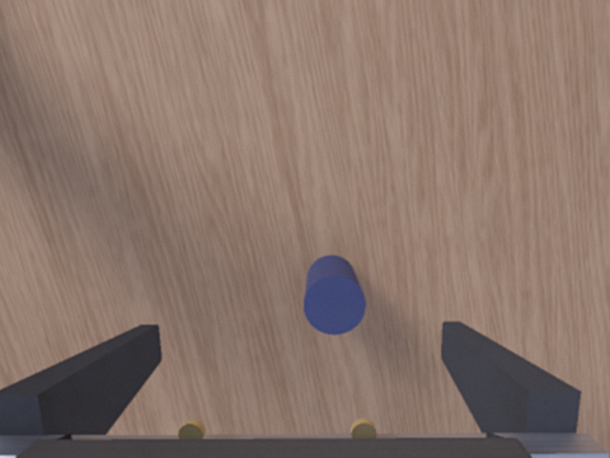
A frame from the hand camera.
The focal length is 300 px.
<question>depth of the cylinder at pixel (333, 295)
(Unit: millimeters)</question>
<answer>134 mm</answer>
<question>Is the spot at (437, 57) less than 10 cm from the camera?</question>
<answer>no</answer>
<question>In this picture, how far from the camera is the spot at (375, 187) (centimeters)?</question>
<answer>16.3 cm</answer>
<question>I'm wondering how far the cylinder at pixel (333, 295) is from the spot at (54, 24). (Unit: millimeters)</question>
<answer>195 mm</answer>
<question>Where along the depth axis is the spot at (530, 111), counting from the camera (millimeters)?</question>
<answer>153 mm</answer>
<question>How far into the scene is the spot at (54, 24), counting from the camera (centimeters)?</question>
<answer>15.9 cm</answer>
